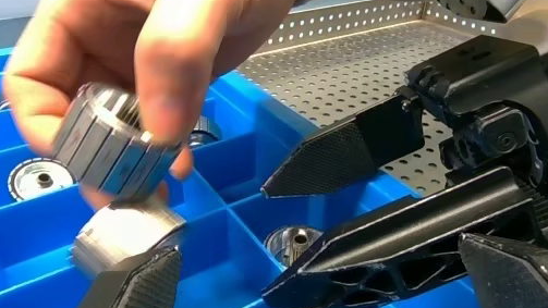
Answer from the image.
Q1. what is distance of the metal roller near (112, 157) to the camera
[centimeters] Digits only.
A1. 12.7

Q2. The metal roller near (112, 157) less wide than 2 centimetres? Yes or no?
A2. no

